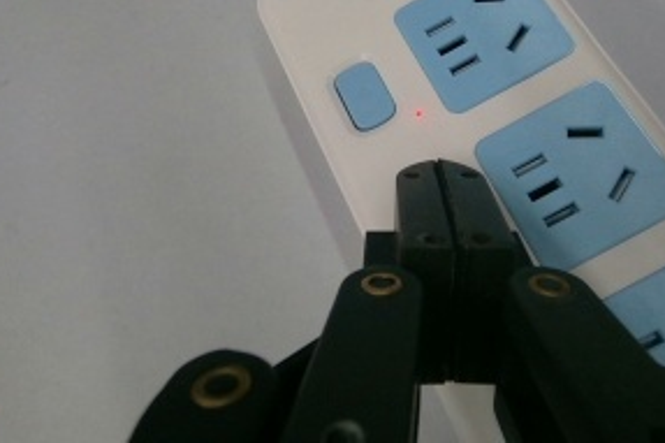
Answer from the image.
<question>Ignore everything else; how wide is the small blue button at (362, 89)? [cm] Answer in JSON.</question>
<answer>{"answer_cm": 1.1}</answer>
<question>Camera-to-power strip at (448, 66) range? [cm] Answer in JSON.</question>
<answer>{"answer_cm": 12.3}</answer>
